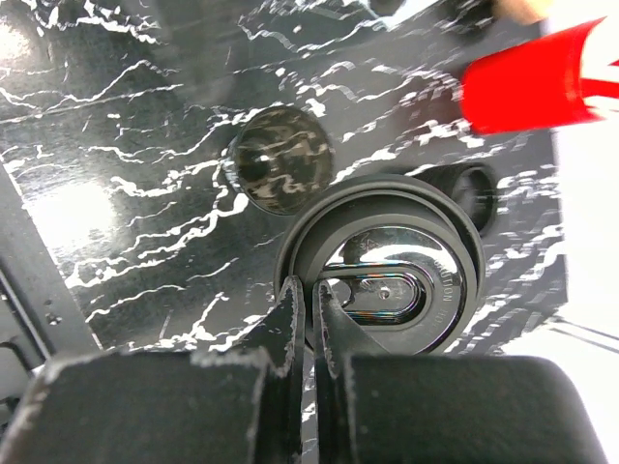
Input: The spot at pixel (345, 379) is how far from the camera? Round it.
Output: ~4 centimetres
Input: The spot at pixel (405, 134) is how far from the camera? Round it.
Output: ~47 centimetres
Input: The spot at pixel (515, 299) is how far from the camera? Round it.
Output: ~62 centimetres
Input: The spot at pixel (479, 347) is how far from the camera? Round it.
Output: ~59 centimetres
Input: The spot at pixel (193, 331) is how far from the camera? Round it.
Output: ~39 centimetres
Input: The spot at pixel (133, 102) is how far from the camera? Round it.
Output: ~33 centimetres
